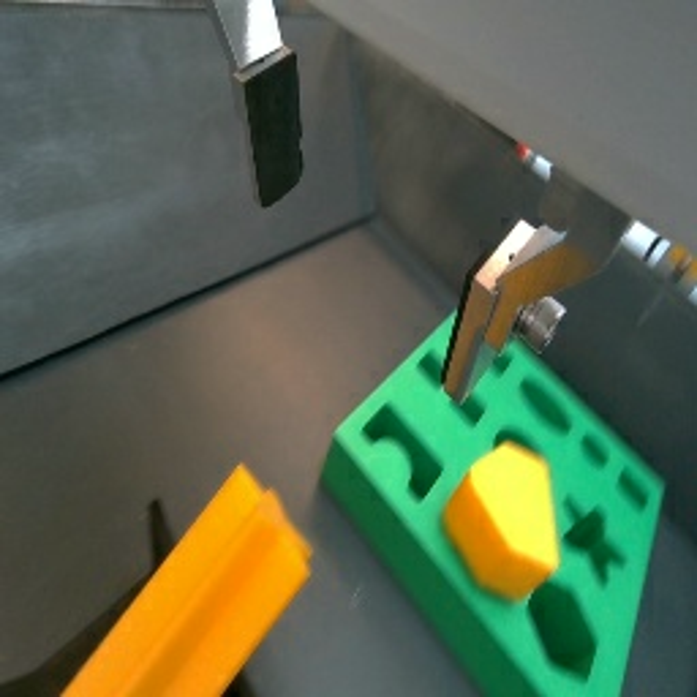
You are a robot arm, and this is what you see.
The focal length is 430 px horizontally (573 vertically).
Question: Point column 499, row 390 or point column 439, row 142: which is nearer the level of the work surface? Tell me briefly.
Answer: It's point column 499, row 390.

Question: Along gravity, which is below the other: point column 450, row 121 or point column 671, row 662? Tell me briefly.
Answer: Point column 671, row 662 is lower.

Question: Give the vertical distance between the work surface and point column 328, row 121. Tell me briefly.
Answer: Its height is 0.076 m.

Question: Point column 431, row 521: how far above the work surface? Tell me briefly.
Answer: Its height is 0.049 m.

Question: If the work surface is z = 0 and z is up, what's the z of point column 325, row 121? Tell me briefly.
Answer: Its height is 0.076 m.

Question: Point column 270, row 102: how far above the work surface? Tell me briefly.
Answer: It's 0.246 m up.

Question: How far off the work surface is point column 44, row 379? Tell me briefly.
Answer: It's 0.000 m up.

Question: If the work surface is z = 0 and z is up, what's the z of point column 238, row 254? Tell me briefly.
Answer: Its height is 0.016 m.

